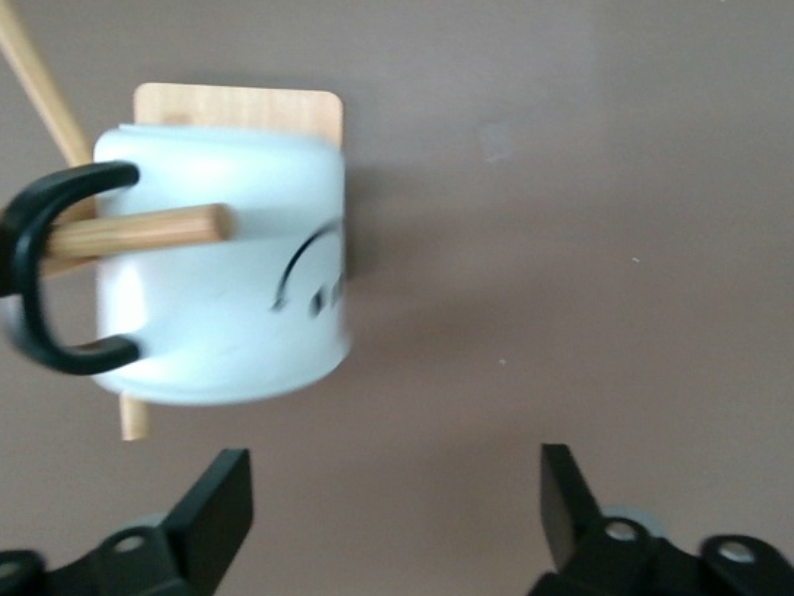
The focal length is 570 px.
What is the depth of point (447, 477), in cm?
51.0
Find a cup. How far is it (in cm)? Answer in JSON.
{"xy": [228, 322], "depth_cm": 20.0}
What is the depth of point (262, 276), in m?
0.20
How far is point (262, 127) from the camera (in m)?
0.45
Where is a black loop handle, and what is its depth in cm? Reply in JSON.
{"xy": [26, 217], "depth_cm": 15.4}
